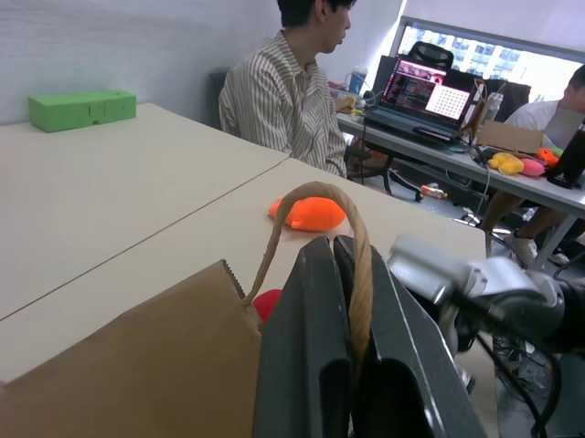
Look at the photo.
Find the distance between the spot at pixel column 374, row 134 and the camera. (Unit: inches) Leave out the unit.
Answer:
48.6
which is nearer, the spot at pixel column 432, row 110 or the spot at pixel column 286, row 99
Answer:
spot at pixel column 286, row 99
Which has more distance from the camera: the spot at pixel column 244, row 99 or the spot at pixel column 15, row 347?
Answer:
spot at pixel column 244, row 99
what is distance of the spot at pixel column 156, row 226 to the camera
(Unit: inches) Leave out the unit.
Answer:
18.4
